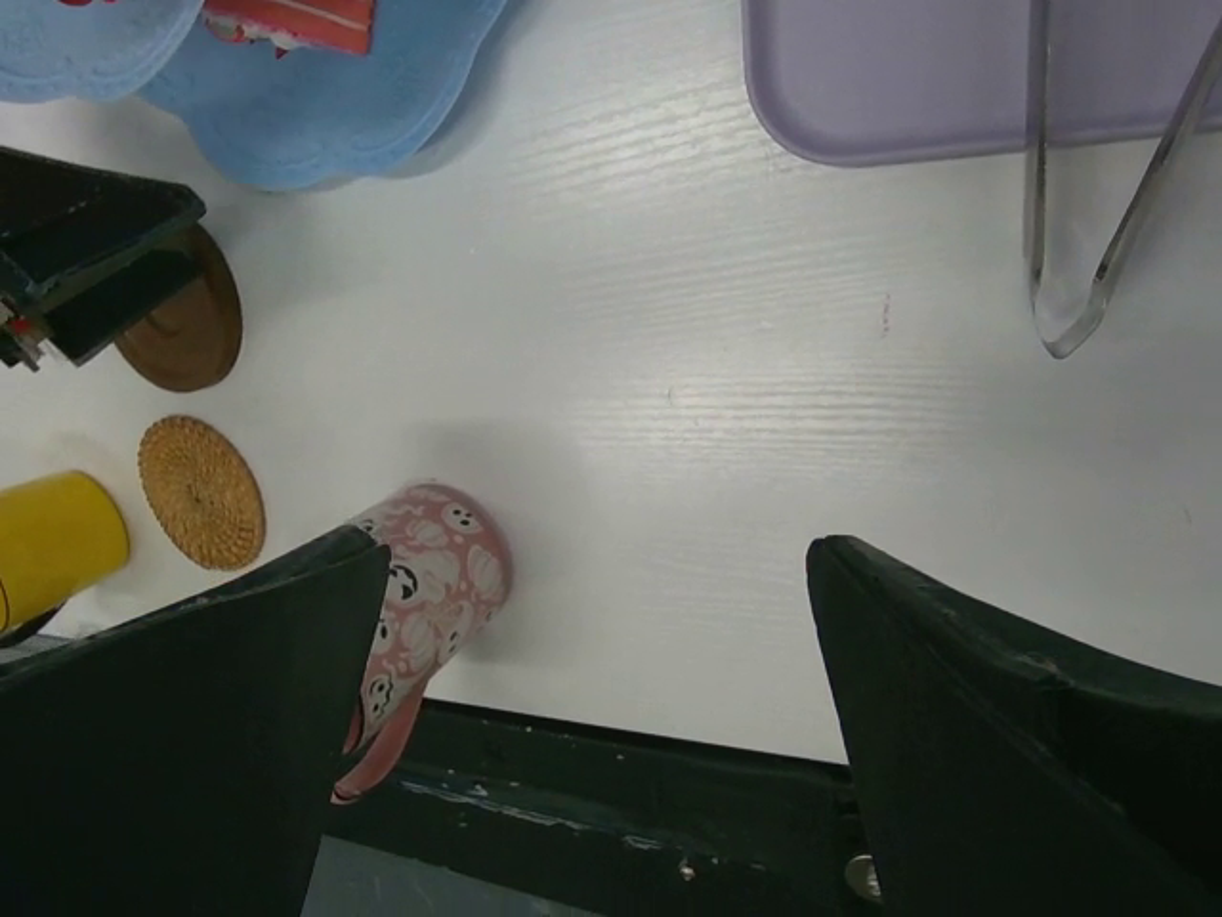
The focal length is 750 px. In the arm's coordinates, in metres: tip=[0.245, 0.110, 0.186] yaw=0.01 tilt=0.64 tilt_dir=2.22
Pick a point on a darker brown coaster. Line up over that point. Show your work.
Darker brown coaster: at (184, 348)
Spot straight below the gripper: (780, 353)
Gap right in the picture ≈ -0.339 m
Gap up in the picture ≈ -0.030 m
Picture right, in the arm's axes = (cos(yaw), sin(yaw)) = (cos(0.01), sin(0.01)) = (1.000, 0.010)
Picture up, in the arm's axes = (-sin(yaw), cos(yaw)) = (-0.010, 1.000)
Move = gap right × picture right + gap up × picture up = -0.339 × (1.000, 0.010) + (-0.030) × (-0.010, 1.000) = (-0.339, -0.033) m
New position = tip + move = (0.245, 0.110) + (-0.339, -0.033) = (-0.094, 0.077) m
Length of the move = √((-0.339)² + (-0.033)²) = 0.341 m
Lined up before the move (within 0.02 m)? 0.341 ≥ 0.02, so no
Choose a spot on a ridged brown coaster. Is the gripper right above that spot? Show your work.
Ridged brown coaster: at (201, 488)
Spot straight below the gripper: (780, 353)
Gap right in the picture ≈ -0.354 m
Gap up in the picture ≈ -0.122 m
Picture right, in the arm's axes = (cos(yaw), sin(yaw)) = (cos(0.01), sin(0.01)) = (1.000, 0.010)
Picture up, in the arm's axes = (-sin(yaw), cos(yaw)) = (-0.010, 1.000)
Move = gap right × picture right + gap up × picture up = -0.354 × (1.000, 0.010) + (-0.122) × (-0.010, 1.000) = (-0.353, -0.126) m
New position = tip + move = (0.245, 0.110) + (-0.353, -0.126) = (-0.108, -0.016) m
Length of the move = √((-0.353)² + (-0.126)²) = 0.375 m
Lined up (within 0.02 m)? 0.375 ≥ 0.02, so no
